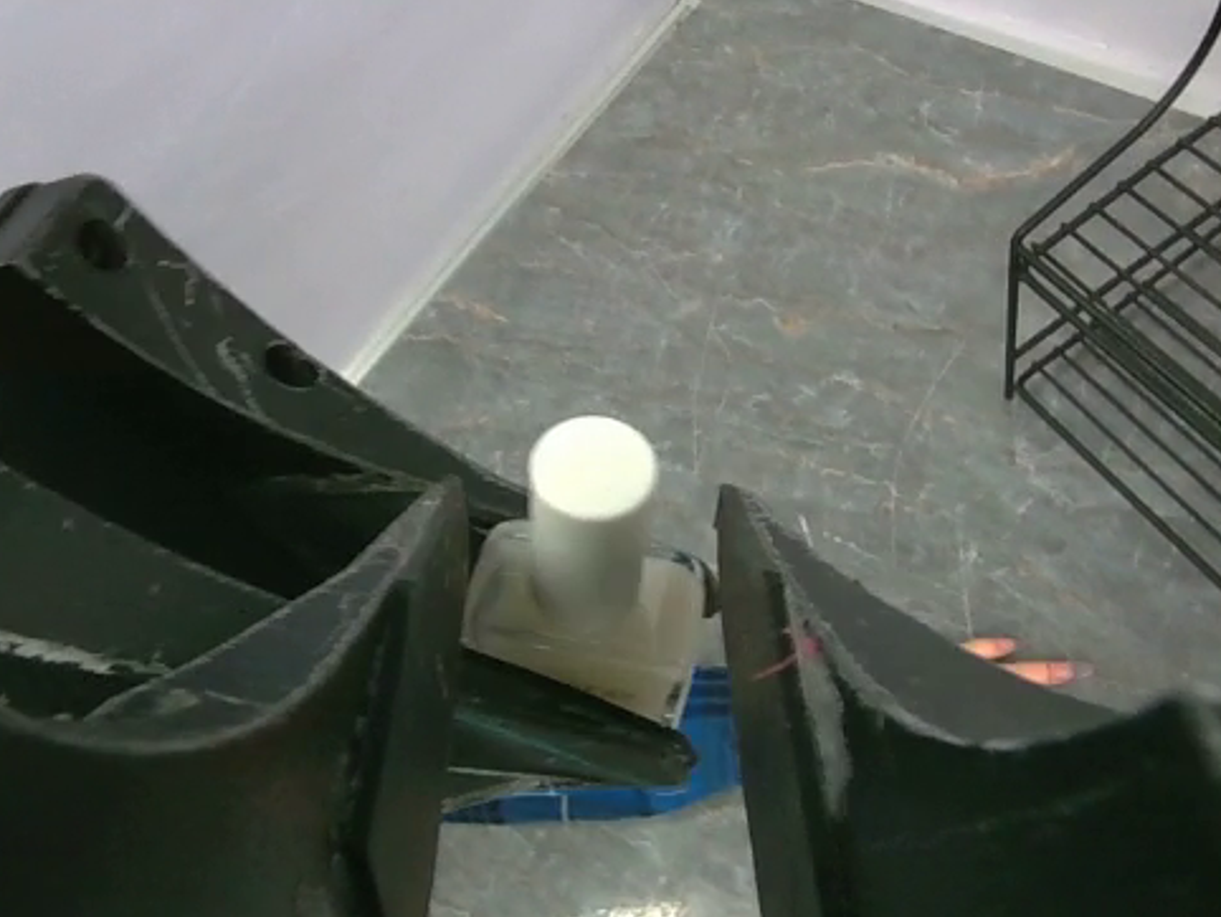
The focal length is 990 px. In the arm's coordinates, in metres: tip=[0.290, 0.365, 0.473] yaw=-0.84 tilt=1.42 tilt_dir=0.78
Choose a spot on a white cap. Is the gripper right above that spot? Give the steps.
White cap: pixel (591, 469)
Where the gripper would land: (893, 832)
Gap right in the picture: about 0.010 m, after correcting for the viewing angle (in raw pixels, the point is left of the landing spot)
Gap up in the picture: about -0.007 m, after correcting for the viewing angle (in raw pixels, the point is above the landing spot)
Picture right, in the arm's axes = (cos(yaw), sin(yaw)) = (cos(-0.84), sin(-0.84)) = (0.667, -0.745)
Picture up, in the arm's axes = (-sin(yaw), cos(yaw)) = (0.745, 0.667)
Move = gap right * picture right + gap up * picture up = 0.010 * (0.667, -0.745) + (-0.007) * (0.745, 0.667) = (0.001, -0.012) m
Goal = tip + move = (0.290, 0.365) + (0.001, -0.012) = (0.291, 0.353) m
Distance to move = sqrt(0.001^2 + (-0.012)^2) = 0.012 m
Lined up (within 0.02 m)? 0.012 < 0.02, so yes
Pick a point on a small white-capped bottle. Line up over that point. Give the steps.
Small white-capped bottle: pixel (573, 599)
Where the gripper would land: (893, 832)
Gap right in the picture: about -0.001 m
Gap up in the picture: about -0.016 m, after correcting for the viewing angle (in raw pixels, the point is above the landing spot)
Picture right, in the arm's axes = (cos(yaw), sin(yaw)) = (cos(-0.84), sin(-0.84)) = (0.667, -0.745)
Picture up, in the arm's axes = (-sin(yaw), cos(yaw)) = (0.745, 0.667)
Move = gap right * picture right + gap up * picture up = -0.001 * (0.667, -0.745) + (-0.016) * (0.745, 0.667) = (-0.013, -0.010) m
Goal = tip + move = (0.290, 0.365) + (-0.013, -0.010) = (0.277, 0.355) m
Distance to move = sqrt((-0.013)^2 + (-0.010)^2) = 0.016 m
Lined up to begin with (within 0.02 m)? 0.016 < 0.02, so yes
